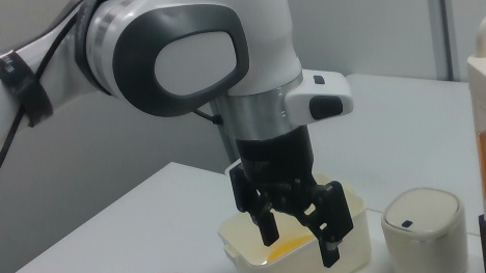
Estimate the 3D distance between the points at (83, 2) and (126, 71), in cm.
12.6
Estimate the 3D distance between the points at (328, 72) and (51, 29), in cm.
26.1
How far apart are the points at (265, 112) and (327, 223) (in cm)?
13.5
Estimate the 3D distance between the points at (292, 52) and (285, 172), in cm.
11.7
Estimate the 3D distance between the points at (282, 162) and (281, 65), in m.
0.097
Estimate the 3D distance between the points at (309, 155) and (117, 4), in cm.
22.7
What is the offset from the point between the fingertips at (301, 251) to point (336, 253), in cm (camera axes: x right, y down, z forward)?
4.0, -0.2, -4.3
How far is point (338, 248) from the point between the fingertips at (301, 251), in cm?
6.1
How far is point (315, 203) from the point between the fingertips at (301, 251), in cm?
7.3
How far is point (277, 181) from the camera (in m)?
0.626
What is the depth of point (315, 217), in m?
0.661
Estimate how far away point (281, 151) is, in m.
0.610
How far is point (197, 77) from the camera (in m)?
0.510
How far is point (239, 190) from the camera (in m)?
0.710
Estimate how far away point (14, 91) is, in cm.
54.2
